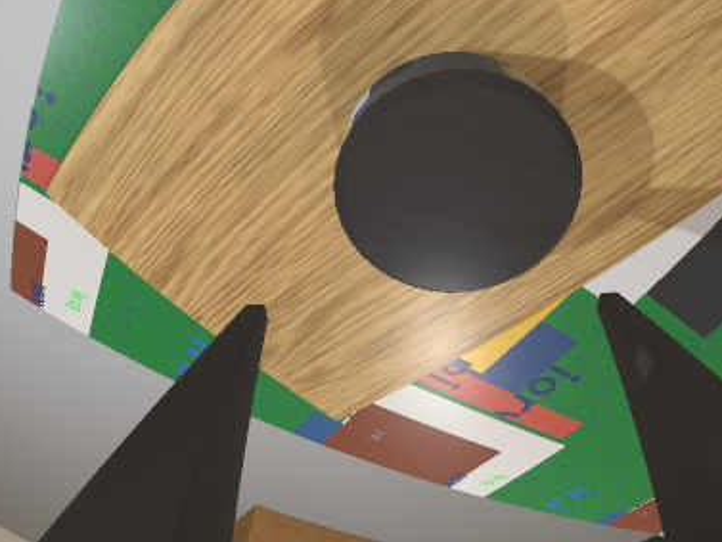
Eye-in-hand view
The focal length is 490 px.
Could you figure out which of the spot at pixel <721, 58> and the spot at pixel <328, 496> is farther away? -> The spot at pixel <328, 496>.
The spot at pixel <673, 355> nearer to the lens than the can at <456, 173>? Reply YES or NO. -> YES.
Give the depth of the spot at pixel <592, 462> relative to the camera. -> Roughly 31.9 cm.
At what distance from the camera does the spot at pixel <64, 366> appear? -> Roughly 131.8 cm.
